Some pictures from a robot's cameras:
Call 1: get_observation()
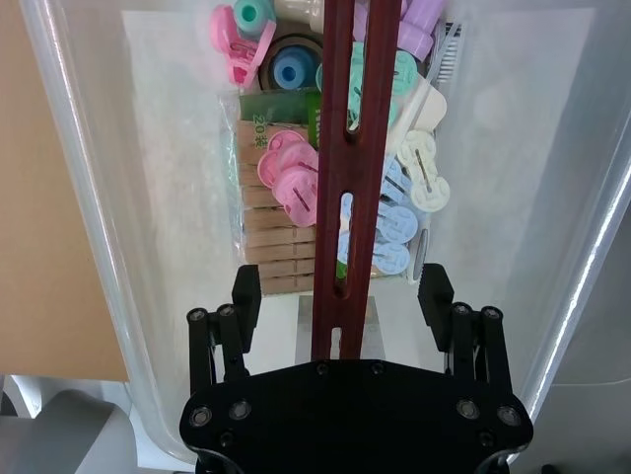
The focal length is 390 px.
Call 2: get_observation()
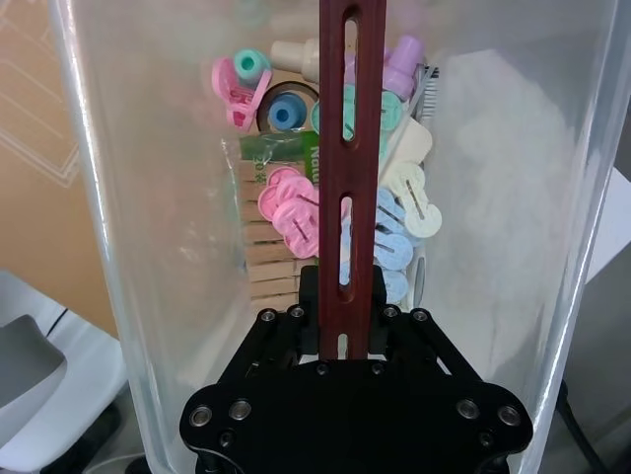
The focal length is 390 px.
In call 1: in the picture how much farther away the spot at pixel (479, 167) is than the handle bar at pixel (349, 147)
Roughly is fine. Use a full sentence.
The spot at pixel (479, 167) sits deeper in the scene than the handle bar at pixel (349, 147), by 16 cm.

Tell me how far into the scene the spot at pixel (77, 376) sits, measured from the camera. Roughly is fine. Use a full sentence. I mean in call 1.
Seen from the camera, the spot at pixel (77, 376) lies at a depth of 47 cm.

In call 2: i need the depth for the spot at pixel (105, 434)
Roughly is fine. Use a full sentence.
The spot at pixel (105, 434) sits 115 cm from the camera.

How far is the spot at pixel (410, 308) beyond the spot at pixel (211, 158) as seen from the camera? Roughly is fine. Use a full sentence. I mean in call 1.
With the spot at pixel (211, 158) set to zero depth, the spot at pixel (410, 308) sits at 6 cm.

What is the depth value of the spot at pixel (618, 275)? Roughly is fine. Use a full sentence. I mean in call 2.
The depth of the spot at pixel (618, 275) is 109 cm.

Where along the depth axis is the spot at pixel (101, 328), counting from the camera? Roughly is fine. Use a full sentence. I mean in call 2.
The distance between the lens and the spot at pixel (101, 328) is 49 cm.

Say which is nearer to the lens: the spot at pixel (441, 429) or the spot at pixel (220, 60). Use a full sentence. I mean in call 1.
Looking at the spot at pixel (441, 429) and the spot at pixel (220, 60), the camera sits closer to the spot at pixel (441, 429).

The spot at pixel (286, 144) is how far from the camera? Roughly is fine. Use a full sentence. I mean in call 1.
The estimated depth of the spot at pixel (286, 144) from the camera is 24 cm.

